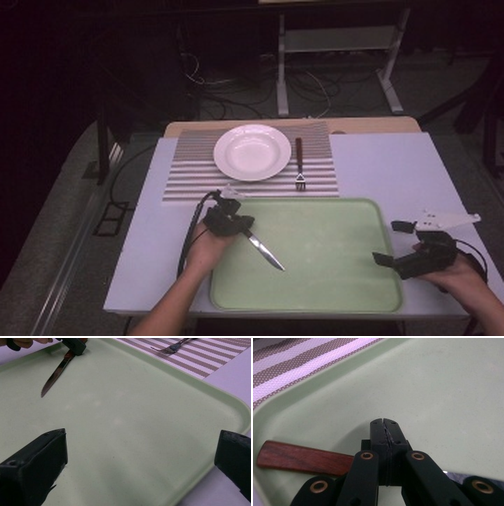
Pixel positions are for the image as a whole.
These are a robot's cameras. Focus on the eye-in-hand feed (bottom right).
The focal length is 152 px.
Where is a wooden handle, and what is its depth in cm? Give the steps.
Pixel: (305, 459)
Opposite edges: (303, 471), (305, 447)
Size in the image = sqrt((305 - 303)**2 + (471 - 447)**2) = 24 px
Actual size ~ 1.5 cm
Distance = focal length * actual size / size in the image = 152 * 1.5 / 24 = 9.5 cm
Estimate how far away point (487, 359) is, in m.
0.170
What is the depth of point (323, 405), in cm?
11.6
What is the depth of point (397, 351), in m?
0.152
